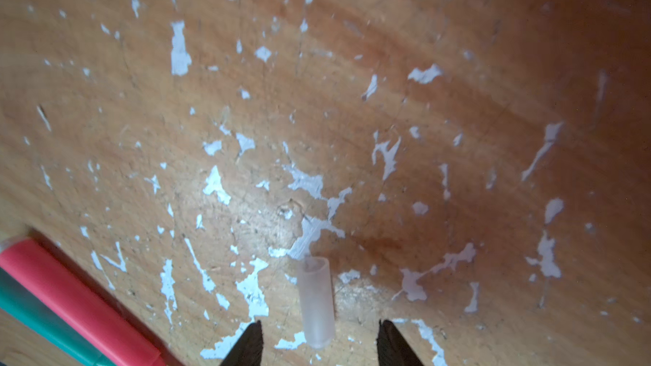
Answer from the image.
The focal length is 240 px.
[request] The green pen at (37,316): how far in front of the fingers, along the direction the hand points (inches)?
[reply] 1.3 inches.
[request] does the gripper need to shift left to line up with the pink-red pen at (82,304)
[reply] Yes.
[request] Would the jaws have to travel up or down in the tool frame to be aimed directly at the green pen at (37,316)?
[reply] Down.
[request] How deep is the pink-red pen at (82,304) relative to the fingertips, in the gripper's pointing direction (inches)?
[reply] 1.3 inches.
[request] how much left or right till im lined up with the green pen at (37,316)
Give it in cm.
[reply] Left: 15.6 centimeters.
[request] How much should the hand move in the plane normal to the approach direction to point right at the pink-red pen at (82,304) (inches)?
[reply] Left: 5.1 inches and down: 0.9 inches.
